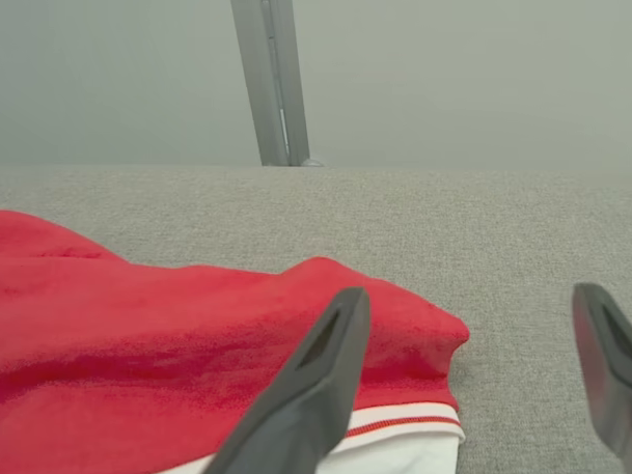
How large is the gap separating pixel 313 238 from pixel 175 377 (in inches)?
5.75

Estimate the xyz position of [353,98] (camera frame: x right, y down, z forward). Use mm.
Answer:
(51, -187, 704)

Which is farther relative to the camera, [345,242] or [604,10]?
[604,10]

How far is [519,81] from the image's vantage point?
2.130ft

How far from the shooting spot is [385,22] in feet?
2.112

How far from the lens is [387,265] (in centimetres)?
31.4

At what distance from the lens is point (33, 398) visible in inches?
8.53

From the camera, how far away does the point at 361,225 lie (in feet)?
1.170

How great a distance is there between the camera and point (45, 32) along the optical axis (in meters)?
0.712

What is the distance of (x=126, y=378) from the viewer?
223mm

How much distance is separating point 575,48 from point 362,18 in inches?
10.90

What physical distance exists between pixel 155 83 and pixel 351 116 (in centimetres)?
24.9

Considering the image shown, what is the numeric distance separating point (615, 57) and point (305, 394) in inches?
28.00

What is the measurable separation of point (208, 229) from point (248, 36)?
0.393m

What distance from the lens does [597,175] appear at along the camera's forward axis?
418mm

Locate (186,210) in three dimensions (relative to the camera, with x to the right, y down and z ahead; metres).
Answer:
(-0.087, -0.018, 0.394)

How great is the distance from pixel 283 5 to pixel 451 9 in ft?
0.669

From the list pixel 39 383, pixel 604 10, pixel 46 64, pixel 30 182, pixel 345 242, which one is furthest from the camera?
pixel 46 64

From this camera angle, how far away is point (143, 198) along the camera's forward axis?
1.368 ft

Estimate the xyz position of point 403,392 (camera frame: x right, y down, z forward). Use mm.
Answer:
(36, 66, 212)

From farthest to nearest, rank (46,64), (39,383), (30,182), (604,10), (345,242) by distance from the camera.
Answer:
1. (46,64)
2. (604,10)
3. (30,182)
4. (345,242)
5. (39,383)

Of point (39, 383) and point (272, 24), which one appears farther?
point (272, 24)

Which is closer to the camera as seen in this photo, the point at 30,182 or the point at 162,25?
the point at 30,182
